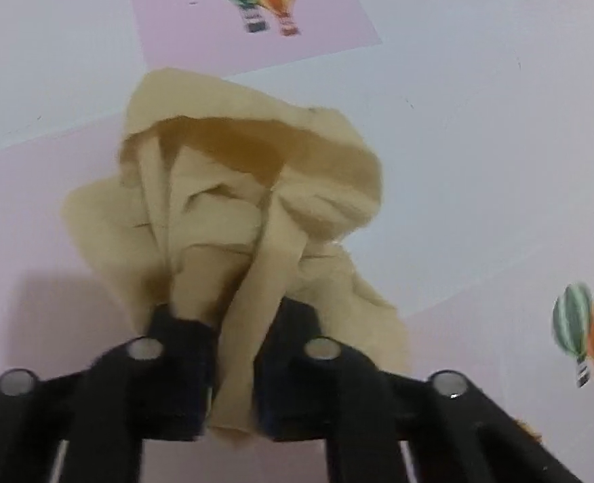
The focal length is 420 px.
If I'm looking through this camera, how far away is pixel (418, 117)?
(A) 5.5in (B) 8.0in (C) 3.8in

A

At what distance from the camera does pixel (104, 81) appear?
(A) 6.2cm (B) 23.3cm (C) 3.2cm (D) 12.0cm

D

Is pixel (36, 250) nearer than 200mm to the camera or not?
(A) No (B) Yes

B

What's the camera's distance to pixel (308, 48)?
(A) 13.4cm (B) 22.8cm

A

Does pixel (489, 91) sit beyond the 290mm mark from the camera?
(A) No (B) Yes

A

